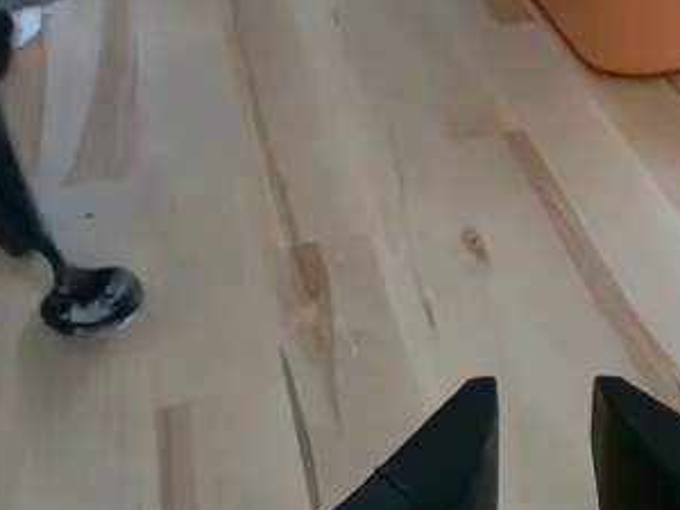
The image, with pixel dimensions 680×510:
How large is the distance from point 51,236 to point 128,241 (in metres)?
0.032

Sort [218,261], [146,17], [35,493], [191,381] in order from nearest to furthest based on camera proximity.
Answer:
[35,493], [191,381], [218,261], [146,17]

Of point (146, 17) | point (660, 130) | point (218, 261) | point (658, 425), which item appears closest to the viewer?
point (658, 425)

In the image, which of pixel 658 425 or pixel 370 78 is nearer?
pixel 658 425

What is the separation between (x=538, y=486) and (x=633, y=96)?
0.227 metres

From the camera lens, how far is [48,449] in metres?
0.257

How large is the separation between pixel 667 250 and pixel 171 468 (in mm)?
204

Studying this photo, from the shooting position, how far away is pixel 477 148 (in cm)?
34.4

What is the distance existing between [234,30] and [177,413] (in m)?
0.250

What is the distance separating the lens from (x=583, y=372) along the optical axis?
0.250 metres

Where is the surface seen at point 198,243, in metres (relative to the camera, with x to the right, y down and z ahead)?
(-0.055, -0.004, 0.317)

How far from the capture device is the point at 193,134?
14.58 inches

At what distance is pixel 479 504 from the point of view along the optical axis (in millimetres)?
69

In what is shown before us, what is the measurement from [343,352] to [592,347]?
0.091 m

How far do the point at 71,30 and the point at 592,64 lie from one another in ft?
0.943

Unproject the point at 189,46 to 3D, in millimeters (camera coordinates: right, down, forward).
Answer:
(-79, -113, 428)

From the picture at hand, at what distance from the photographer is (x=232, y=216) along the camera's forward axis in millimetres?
328

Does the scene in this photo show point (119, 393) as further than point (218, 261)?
No

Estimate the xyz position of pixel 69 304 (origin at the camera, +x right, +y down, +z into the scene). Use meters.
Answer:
(-0.096, 0.018, 0.290)

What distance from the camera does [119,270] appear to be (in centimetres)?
29.9

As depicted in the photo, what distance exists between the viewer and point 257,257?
1.012ft

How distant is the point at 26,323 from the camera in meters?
0.297

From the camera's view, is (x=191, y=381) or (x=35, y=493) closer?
(x=35, y=493)
